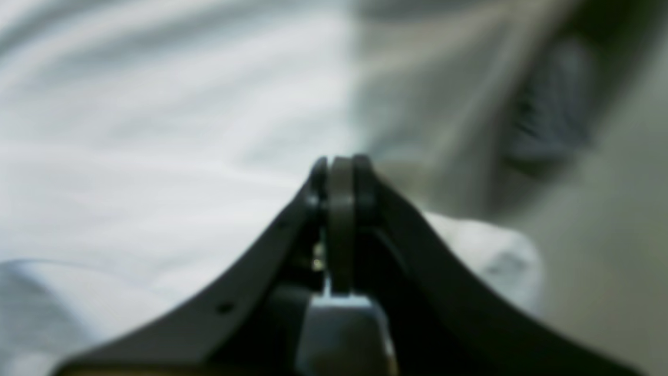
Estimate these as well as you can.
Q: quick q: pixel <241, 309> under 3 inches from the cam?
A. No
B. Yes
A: B
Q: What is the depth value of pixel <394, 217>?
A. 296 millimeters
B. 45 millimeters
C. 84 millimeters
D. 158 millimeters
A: C
